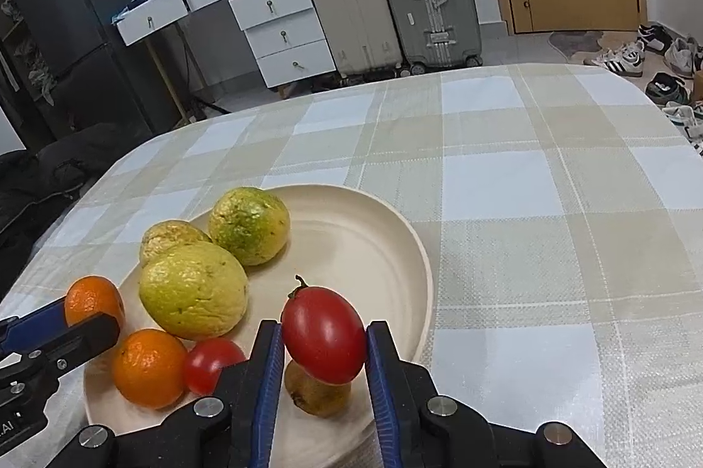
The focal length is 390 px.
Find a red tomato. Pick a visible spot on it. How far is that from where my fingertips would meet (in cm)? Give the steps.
Where the fingertips would meet: pixel (325, 346), depth ≈ 12.9 cm
Red tomato: pixel (323, 328), depth ≈ 11.9 cm
Forward = object depth - fingertip depth = 11.9 - 12.9 = -1.0 cm
Right of the fingertips ≈ -0.1 cm
Down from the fingertips ≈ -0.9 cm
Total distance = √(forward² + right² + down²) = √((-1.0)² + (-0.1)² + (-0.9)²) = 1.3 cm
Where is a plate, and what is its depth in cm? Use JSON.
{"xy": [351, 244], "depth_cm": 22.7}
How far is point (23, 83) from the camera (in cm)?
190.1
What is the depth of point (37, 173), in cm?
69.1
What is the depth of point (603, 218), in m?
0.184
